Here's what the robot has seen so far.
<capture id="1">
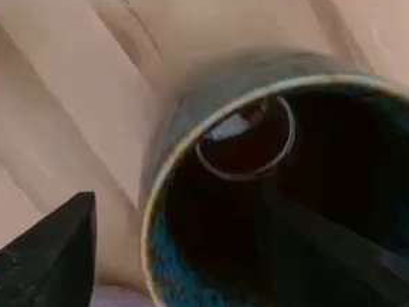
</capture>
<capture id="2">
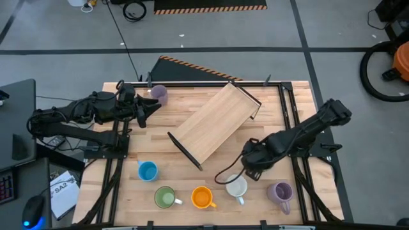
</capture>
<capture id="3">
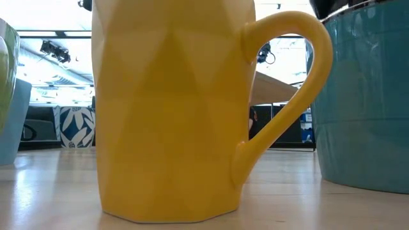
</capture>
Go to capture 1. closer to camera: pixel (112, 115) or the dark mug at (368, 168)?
the dark mug at (368, 168)
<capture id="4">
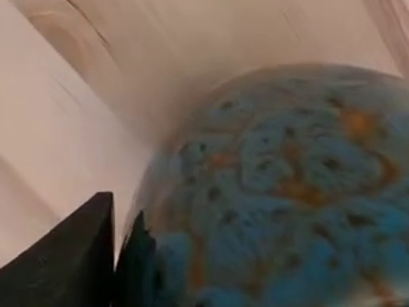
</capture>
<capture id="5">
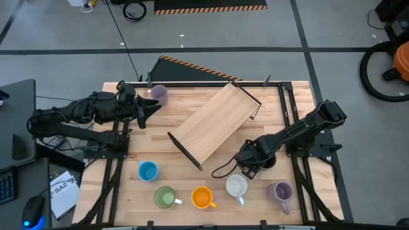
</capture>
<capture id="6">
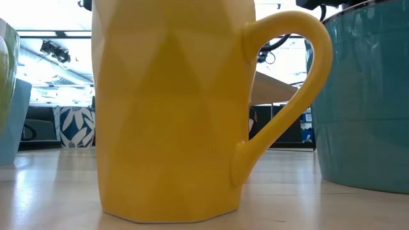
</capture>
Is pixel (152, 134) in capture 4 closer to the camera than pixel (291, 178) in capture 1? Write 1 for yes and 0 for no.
1
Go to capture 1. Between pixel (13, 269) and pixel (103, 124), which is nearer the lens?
pixel (13, 269)
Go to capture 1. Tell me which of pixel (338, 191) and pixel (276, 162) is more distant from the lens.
pixel (276, 162)
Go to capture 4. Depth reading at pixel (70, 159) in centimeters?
16.1 centimeters
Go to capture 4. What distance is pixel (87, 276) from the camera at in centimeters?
7.1 centimeters
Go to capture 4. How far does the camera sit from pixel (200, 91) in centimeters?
15.6 centimeters
